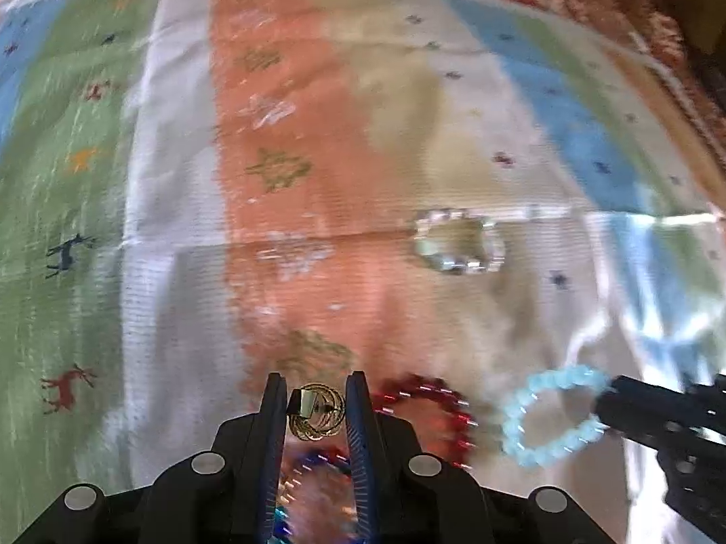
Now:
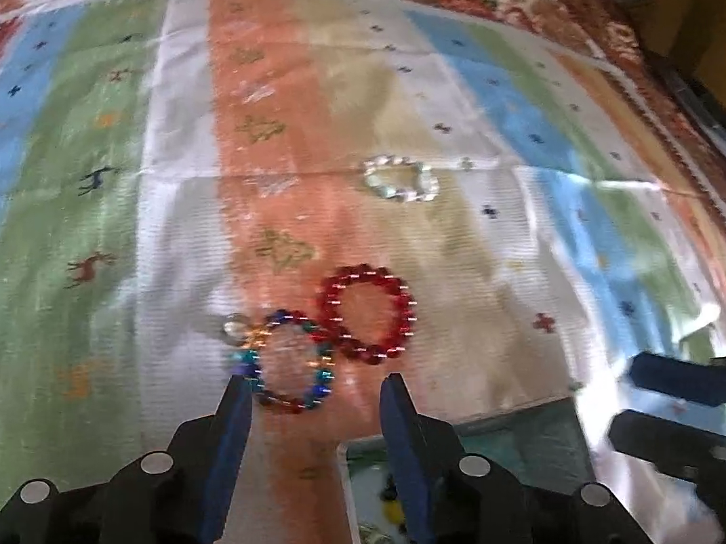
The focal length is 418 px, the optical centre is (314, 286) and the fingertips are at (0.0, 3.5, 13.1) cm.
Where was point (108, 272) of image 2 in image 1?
[90, 397]
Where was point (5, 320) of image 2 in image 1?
out of view
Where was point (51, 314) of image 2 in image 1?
[30, 448]
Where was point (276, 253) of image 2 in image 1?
[304, 365]
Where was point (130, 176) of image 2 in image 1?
[109, 251]
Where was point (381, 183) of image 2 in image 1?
[437, 250]
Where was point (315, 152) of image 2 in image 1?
[351, 204]
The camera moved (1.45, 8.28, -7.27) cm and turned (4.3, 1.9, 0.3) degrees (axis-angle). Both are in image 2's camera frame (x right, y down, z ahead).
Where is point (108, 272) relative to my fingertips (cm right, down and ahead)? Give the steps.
In image 1: (90, 397)
Lens distortion: too large to triangulate
Depth ≈ 25.7 cm
Right of the camera ≈ -14.0 cm
Down from the camera ≈ -0.9 cm
From the fingertips = (right, down, depth) - fingertips = (-14.0, -0.9, 25.7) - (0.0, 3.5, 13.1) = (-14.0, -4.4, 12.6) cm
If I closed now, would that point be between the fingertips? no
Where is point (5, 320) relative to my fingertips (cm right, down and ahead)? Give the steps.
In image 1: out of view, so can't triangulate
Depth ≈ 22.3 cm
Right of the camera ≈ -20.7 cm
Down from the camera ≈ 2.3 cm
From the fingertips = (right, down, depth) - fingertips = (-20.7, 2.3, 22.3) - (0.0, 3.5, 13.1) = (-20.7, -1.2, 9.2) cm
If I closed now, would that point be between the fingertips? no
